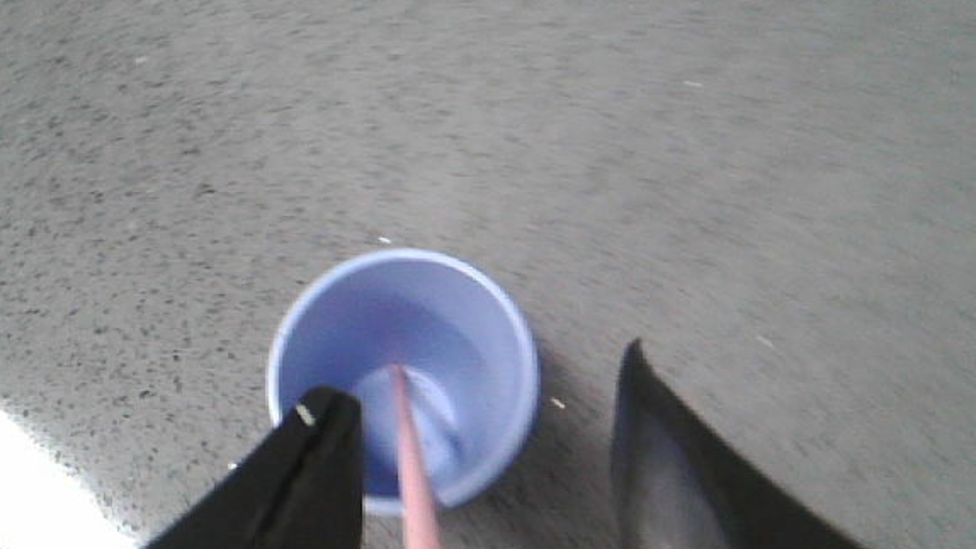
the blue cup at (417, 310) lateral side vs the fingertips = left
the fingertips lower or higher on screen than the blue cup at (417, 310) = lower
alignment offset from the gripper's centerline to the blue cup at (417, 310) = left 2.2 cm; down 6.4 cm
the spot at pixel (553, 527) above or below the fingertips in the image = below
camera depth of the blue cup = 29.3 cm
